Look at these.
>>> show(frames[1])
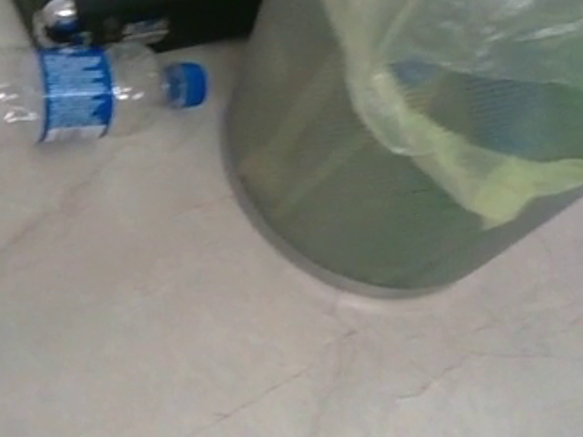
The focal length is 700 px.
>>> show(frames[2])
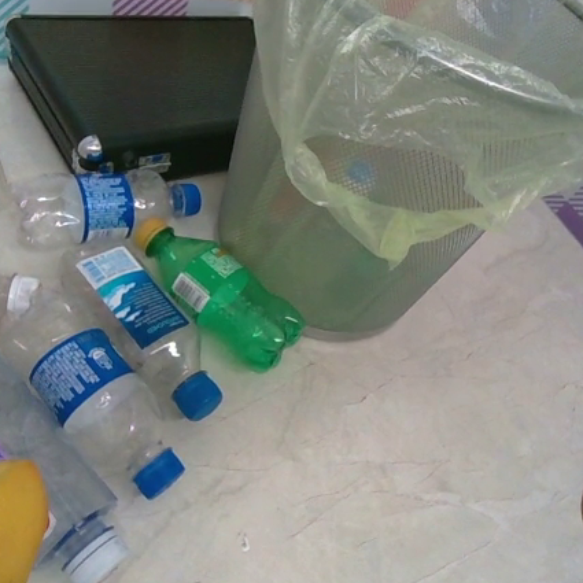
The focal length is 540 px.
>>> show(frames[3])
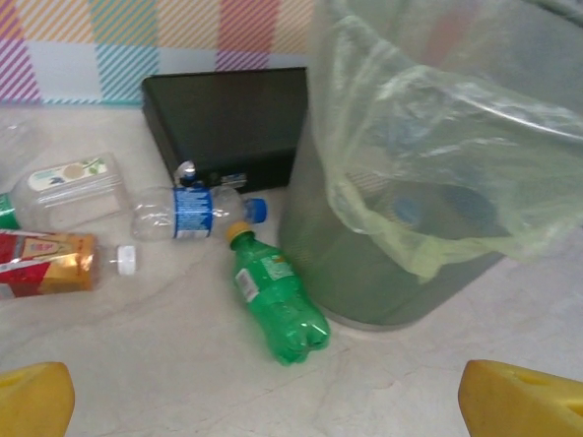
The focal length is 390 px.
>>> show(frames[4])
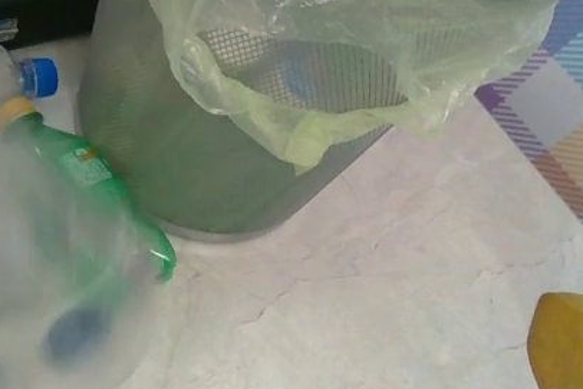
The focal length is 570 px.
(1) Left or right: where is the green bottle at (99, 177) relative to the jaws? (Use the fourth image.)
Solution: left
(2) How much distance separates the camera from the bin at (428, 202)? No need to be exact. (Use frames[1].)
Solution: about 346 mm
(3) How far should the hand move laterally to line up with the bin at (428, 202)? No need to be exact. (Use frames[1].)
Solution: right: 76 mm
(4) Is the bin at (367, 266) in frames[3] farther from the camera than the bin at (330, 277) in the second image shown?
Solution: no
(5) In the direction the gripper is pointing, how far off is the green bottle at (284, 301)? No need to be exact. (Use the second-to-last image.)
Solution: about 238 mm
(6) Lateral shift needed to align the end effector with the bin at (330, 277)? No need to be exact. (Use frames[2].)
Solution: right: 17 mm
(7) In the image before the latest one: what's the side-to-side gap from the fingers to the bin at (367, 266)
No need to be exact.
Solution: right: 90 mm
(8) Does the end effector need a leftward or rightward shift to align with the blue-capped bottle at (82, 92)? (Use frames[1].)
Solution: left
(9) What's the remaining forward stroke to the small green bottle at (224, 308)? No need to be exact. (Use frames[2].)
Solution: about 303 mm
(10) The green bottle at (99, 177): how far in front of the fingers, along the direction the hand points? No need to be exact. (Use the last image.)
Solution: about 234 mm
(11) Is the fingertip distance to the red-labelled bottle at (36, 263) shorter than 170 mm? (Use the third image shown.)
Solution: no
